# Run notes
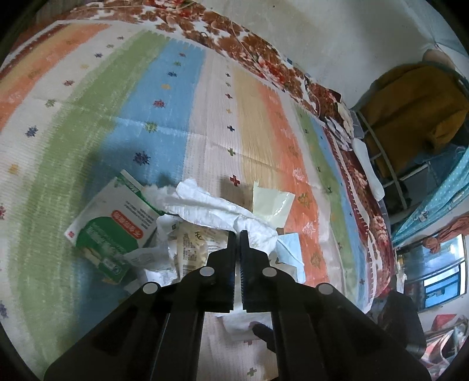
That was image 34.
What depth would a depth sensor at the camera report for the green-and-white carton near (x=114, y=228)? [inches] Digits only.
5.4
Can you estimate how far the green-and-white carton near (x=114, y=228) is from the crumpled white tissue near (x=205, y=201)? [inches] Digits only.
3.6
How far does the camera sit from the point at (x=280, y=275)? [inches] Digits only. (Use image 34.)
2.9
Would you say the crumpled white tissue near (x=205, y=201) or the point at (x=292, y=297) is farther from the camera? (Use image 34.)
crumpled white tissue near (x=205, y=201)
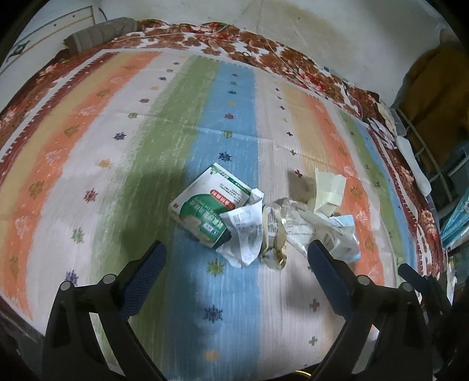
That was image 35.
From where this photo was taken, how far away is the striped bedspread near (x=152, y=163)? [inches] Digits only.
9.7
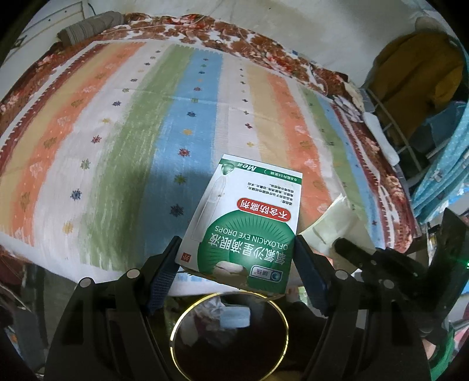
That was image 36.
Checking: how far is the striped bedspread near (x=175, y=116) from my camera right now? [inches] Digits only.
14.1
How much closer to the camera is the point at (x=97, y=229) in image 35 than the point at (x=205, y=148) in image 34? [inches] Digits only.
3.8
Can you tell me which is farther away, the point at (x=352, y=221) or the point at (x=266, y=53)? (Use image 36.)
point at (x=266, y=53)
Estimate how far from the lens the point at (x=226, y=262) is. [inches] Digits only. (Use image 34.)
3.4
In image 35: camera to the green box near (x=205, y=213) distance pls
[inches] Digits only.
8.2
